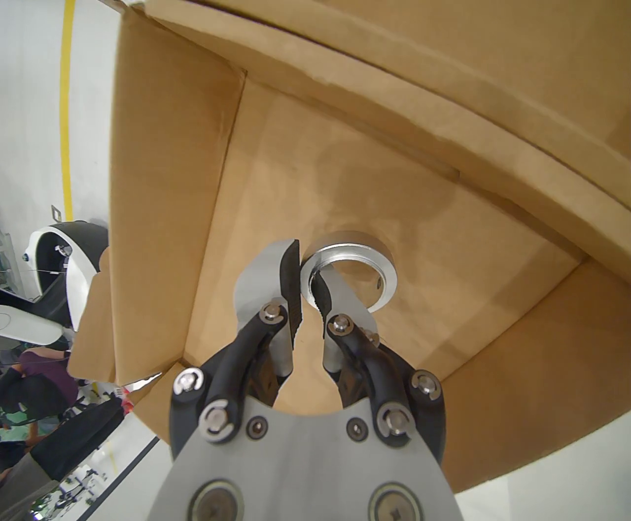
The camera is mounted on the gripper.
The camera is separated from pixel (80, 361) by 24.1cm.
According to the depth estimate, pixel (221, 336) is 22.9cm from the camera.
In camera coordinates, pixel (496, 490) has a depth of 17.2cm.
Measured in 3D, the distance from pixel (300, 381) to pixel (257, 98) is 21.5cm.
